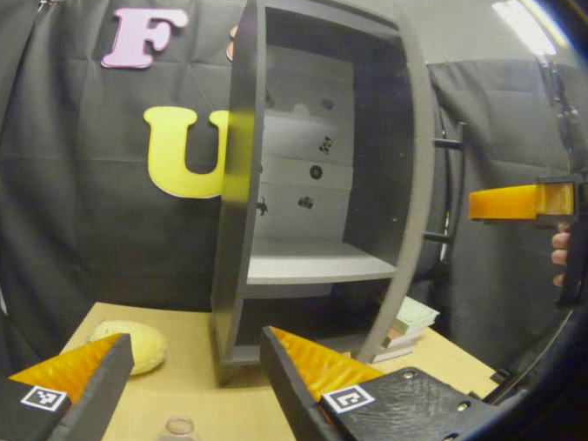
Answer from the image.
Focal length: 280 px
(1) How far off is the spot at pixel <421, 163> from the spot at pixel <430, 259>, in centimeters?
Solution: 83.7 centimeters.
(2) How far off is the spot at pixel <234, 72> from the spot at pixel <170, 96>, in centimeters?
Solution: 28.2 centimeters.
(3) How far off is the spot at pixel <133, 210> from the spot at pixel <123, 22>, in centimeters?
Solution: 84.2 centimeters.
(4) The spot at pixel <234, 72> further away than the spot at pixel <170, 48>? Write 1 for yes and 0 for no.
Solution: 0
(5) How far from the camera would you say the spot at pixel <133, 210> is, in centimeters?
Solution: 74.9 centimeters.
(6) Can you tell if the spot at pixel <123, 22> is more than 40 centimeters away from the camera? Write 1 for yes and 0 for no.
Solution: 1
